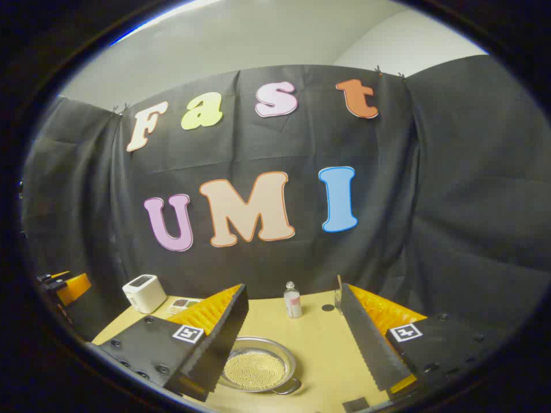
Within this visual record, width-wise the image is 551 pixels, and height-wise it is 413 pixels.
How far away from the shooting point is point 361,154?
0.76 metres

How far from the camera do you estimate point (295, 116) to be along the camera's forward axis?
74.1 cm

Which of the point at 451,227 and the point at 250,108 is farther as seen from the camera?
the point at 250,108

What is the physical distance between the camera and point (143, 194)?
0.79 meters

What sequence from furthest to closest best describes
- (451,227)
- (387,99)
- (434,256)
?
(387,99) → (434,256) → (451,227)

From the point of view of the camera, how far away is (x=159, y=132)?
780 millimetres

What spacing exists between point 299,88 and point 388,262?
3.670 ft

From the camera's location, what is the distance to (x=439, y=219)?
1.894ft

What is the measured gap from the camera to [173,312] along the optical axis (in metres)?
0.65

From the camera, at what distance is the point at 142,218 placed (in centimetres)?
80.1

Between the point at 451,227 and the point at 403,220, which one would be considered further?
the point at 403,220

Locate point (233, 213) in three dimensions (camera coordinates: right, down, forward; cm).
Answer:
(-18.3, 3.2, 78.2)

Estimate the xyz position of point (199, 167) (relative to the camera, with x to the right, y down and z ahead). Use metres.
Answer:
(-0.352, -0.204, 0.778)

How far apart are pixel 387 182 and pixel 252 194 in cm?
62.8

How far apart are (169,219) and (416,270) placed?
1.29 metres

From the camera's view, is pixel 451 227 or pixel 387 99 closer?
pixel 451 227

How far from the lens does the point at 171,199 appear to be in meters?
0.79

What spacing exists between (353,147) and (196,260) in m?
0.96

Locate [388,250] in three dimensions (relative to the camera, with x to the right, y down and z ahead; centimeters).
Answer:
(58.6, 26.0, 80.2)

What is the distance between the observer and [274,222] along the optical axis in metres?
0.78

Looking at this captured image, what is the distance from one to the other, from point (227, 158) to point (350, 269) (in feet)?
2.73

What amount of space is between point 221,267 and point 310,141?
2.534 ft

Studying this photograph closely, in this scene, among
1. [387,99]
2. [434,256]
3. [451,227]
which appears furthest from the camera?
[387,99]
